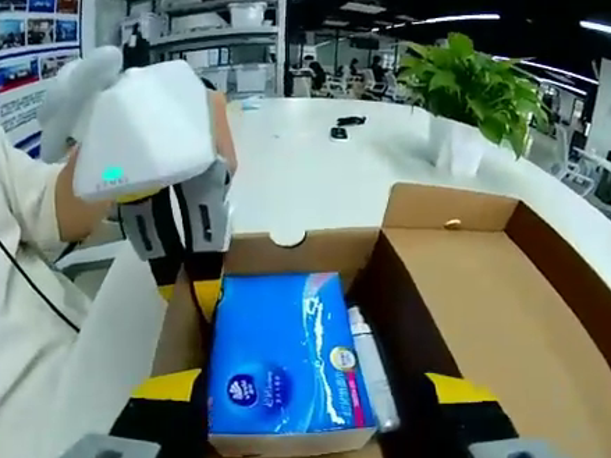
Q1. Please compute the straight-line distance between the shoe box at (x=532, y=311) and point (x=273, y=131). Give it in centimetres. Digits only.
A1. 80.9

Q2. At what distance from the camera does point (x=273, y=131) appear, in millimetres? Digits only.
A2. 842

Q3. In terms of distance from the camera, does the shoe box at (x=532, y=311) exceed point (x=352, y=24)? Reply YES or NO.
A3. NO

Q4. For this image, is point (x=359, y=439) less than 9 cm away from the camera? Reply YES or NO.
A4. NO

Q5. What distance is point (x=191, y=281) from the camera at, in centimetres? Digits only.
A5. 19.9

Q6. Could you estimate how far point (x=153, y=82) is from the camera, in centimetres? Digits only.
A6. 11.4

